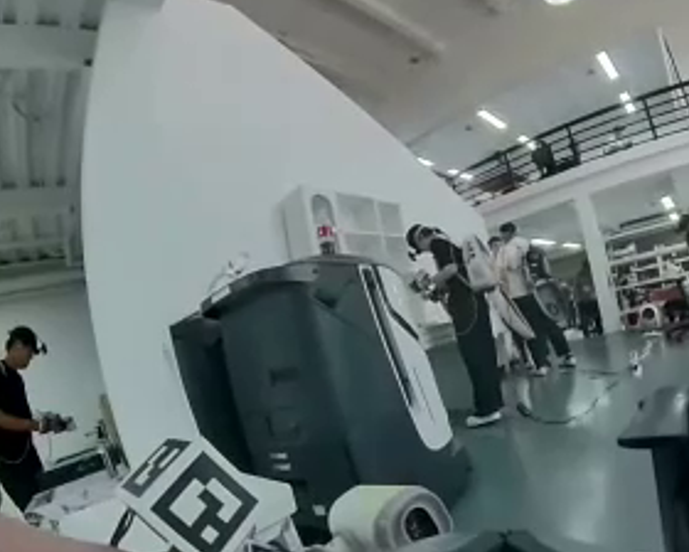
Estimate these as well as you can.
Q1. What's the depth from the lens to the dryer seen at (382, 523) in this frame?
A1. Roughly 0.257 m from the viewpoint.

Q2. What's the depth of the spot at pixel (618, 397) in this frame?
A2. Roughly 1.765 m from the viewpoint.

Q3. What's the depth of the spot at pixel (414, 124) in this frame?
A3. Roughly 7.232 m from the viewpoint.

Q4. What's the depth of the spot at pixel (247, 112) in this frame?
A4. Roughly 2.933 m from the viewpoint.

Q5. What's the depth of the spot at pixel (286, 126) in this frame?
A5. Roughly 3.134 m from the viewpoint.

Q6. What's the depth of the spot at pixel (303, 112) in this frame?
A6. Roughly 3.294 m from the viewpoint.

